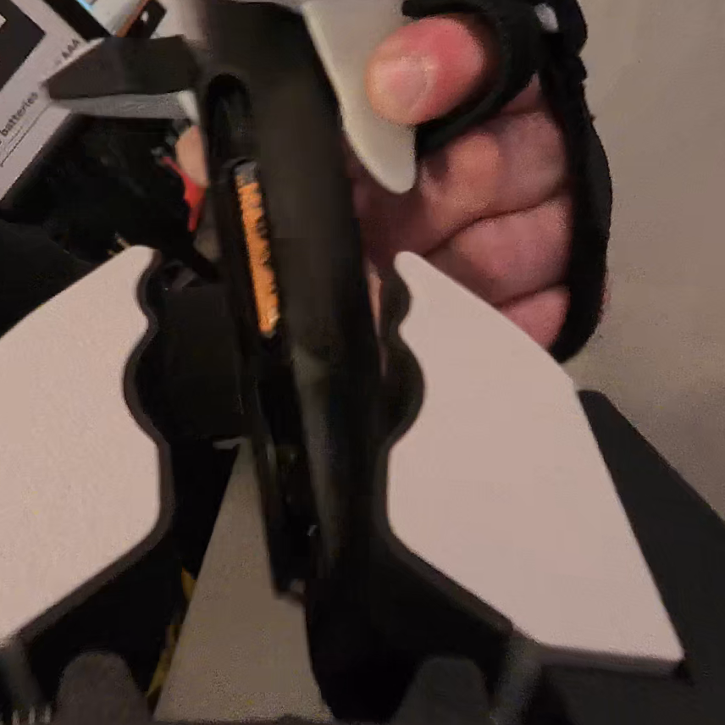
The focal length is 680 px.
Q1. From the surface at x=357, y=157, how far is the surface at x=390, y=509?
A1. 122 millimeters

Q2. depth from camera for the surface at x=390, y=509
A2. 78 millimeters

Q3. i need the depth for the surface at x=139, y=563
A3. 69 millimeters

